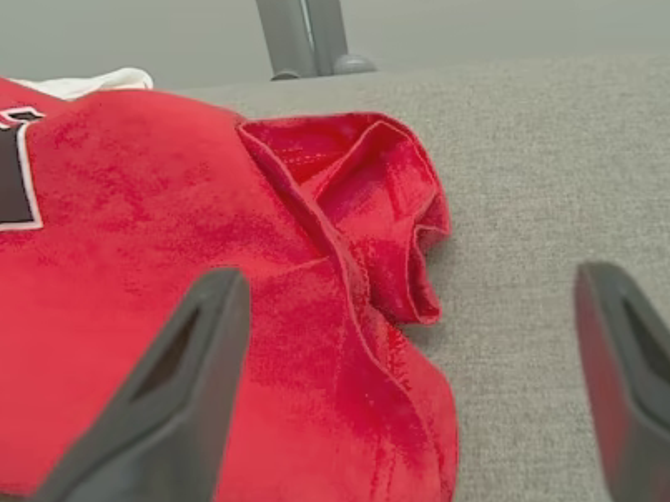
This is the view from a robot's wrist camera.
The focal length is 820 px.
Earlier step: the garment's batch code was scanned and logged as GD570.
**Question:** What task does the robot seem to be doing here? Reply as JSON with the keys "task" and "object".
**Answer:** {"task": "handling or folding a garment", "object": "red garment"}

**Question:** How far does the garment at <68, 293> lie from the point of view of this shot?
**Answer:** ~276 millimetres

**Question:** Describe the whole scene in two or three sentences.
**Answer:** A crumpled red piece of fabric with a dark, white-edged patch lies on a grey textured surface. Two grey gripper fingers show blurred in the foreground, one on each side. A bit of white material and a grey metal post are visible near the far edge of the surface.

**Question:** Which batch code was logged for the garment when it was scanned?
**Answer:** The batch code logged for the garment was GD570.

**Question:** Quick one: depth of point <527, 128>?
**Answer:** ~334 millimetres

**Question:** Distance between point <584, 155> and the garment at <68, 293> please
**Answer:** ~192 millimetres

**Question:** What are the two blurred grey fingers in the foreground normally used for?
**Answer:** Gripping and holding objects

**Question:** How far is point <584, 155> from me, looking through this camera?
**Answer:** ~310 millimetres

